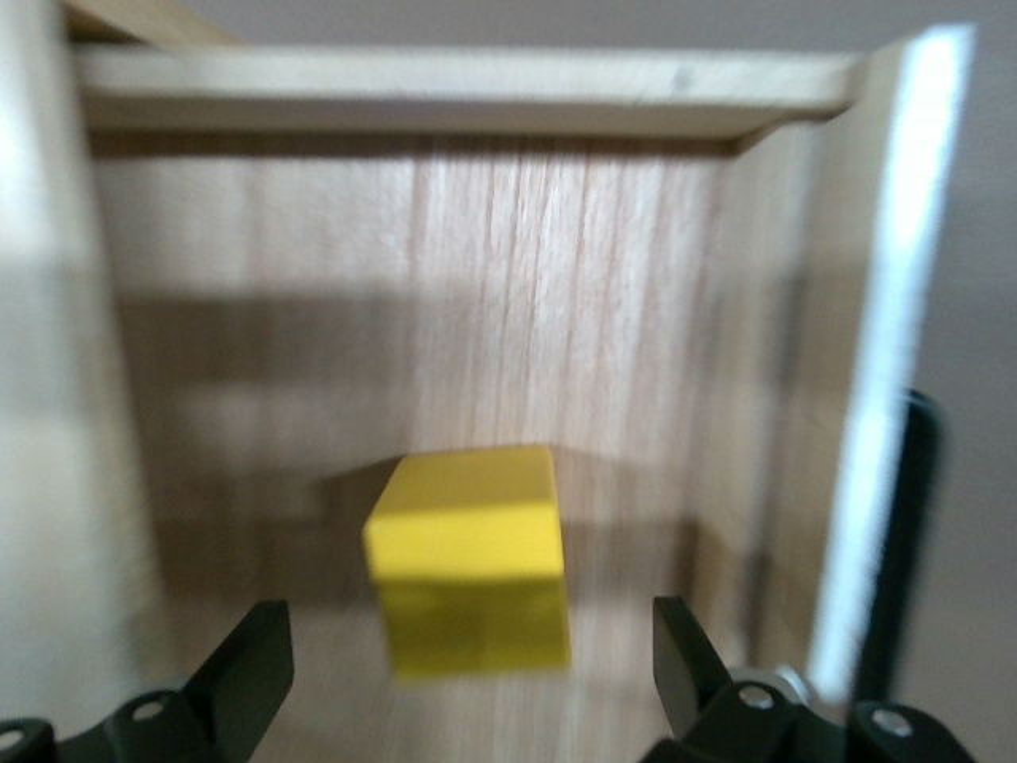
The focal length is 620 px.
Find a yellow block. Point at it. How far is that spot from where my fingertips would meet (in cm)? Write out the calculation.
Where the fingertips would meet: pixel (472, 608), depth ≈ 16.4 cm
Yellow block: pixel (471, 560), depth ≈ 14.5 cm
Forward = object depth - fingertip depth = 14.5 - 16.4 = -1.9 cm
Right of the fingertips ≈ 0.1 cm
Down from the fingertips ≈ -1.8 cm
Straight-line distance = sqrt(forward^2 + right^2 + down^2) = sqrt((-1.9)^2 + 0.1^2 + (-1.8)^2) = 2.6 cm
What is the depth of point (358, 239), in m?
0.18
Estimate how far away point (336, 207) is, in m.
0.18
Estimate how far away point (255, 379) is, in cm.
19.1
